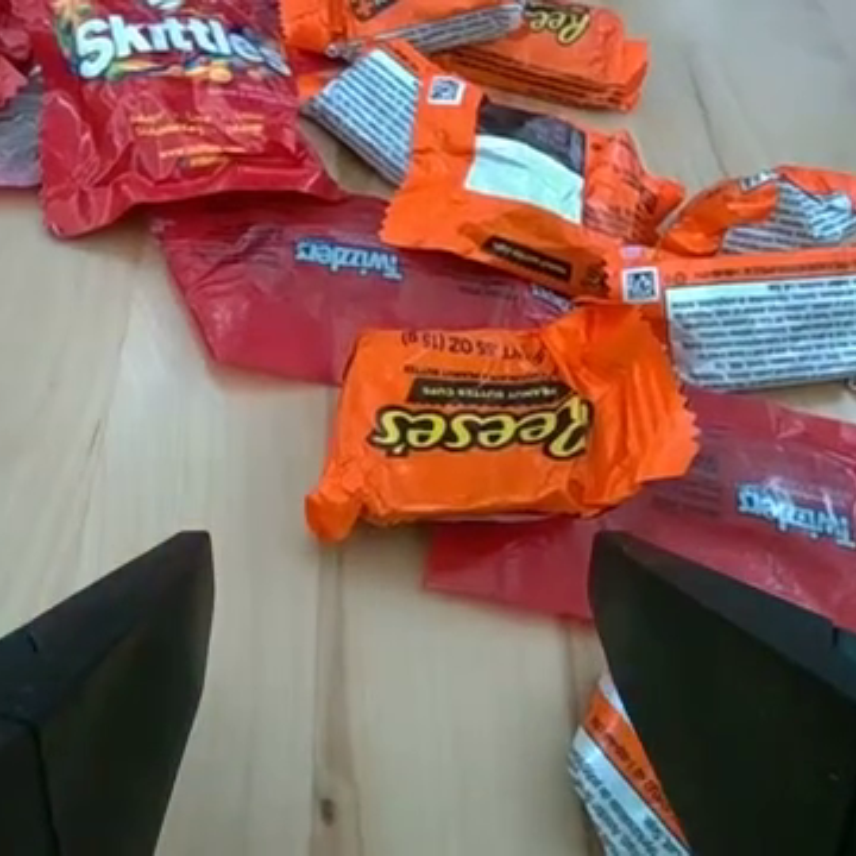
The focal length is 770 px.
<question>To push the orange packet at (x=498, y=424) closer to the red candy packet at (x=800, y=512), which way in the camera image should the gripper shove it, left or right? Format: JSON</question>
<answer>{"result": "right"}</answer>
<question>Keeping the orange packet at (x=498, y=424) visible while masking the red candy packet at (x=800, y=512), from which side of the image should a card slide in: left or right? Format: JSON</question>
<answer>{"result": "right"}</answer>
